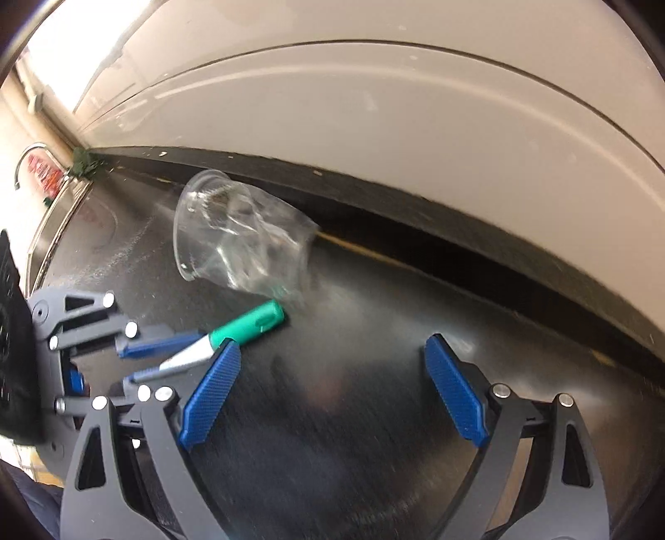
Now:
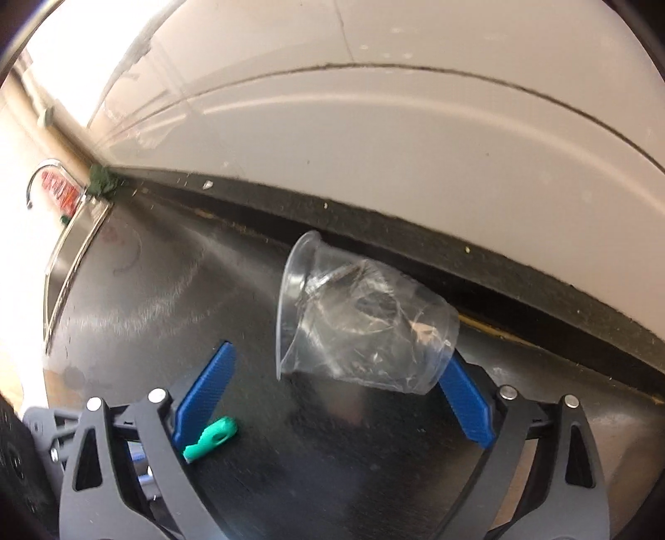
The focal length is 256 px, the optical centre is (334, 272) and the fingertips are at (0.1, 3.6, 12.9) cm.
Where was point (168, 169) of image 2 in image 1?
[137, 145]
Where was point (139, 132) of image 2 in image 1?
[117, 115]
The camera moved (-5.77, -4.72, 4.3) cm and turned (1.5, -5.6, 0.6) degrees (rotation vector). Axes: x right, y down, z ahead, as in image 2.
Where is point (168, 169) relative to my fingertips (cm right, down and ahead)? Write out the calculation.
In image 1: (137, 145)
Lens distortion: too large to triangulate
Depth ~ 22.3 cm
Right of the camera ~ -18.5 cm
Down from the camera ~ -11.5 cm
From the fingertips = (right, down, depth) - fingertips = (-18.5, -11.5, 22.3) - (0.1, 3.6, 12.9) = (-18.6, -15.1, 9.4) cm
If I closed now, would that point be between the fingertips? no
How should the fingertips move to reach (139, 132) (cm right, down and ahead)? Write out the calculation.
In image 1: (117, 115)
Lens distortion: too large to triangulate
Depth ~ 16.8 cm
Right of the camera ~ -19.4 cm
Down from the camera ~ -13.9 cm
From the fingertips = (right, down, depth) - fingertips = (-19.4, -13.9, 16.8) - (0.1, 3.6, 12.9) = (-19.5, -17.5, 3.9) cm
If I closed now, would that point be between the fingertips? no
